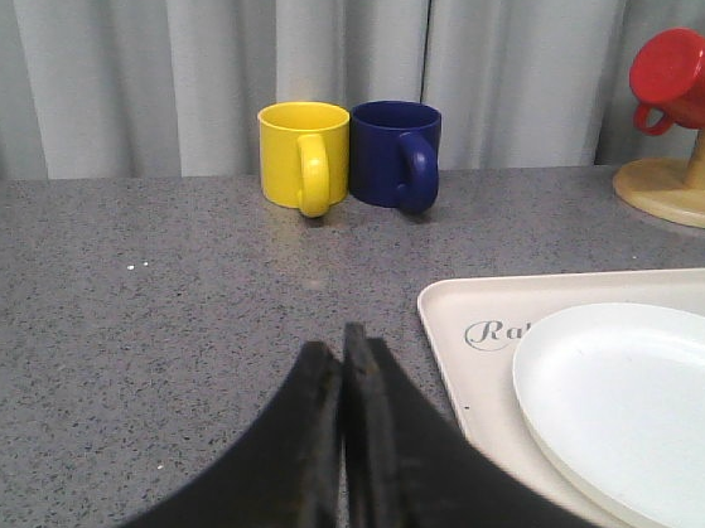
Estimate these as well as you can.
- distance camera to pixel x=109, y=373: 39.0 cm
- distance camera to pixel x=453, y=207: 60.8 cm
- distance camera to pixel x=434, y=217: 58.8 cm
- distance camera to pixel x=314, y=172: 53.7 cm
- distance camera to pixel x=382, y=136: 56.1 cm
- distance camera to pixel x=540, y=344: 40.5 cm
